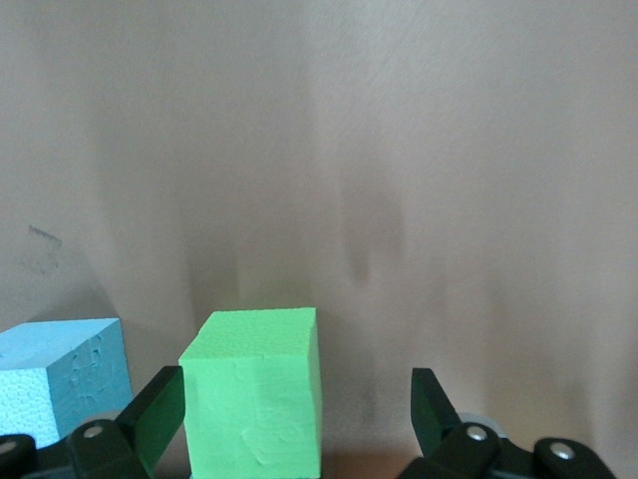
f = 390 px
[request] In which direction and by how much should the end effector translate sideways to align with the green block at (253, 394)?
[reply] Left 1.9 centimetres
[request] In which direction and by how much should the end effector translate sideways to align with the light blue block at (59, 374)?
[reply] Left 11.2 centimetres
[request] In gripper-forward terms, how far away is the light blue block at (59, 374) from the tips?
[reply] 1.3 centimetres
